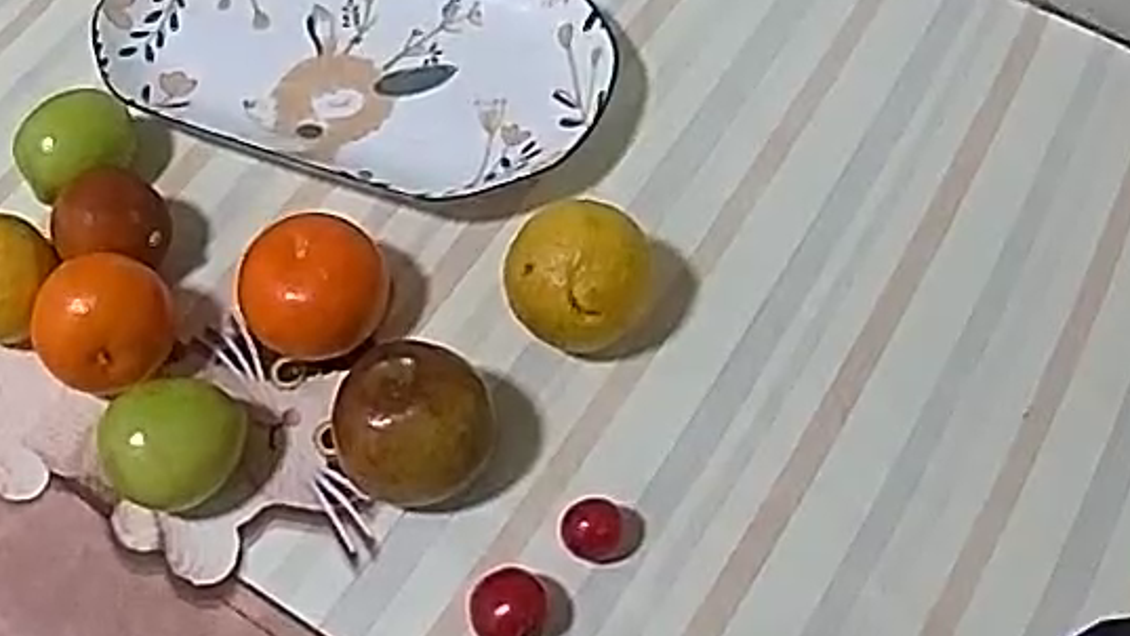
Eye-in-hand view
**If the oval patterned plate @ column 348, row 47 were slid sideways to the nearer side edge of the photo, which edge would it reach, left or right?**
Left.

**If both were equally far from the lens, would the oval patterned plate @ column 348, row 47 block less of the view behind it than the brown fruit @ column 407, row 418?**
No.

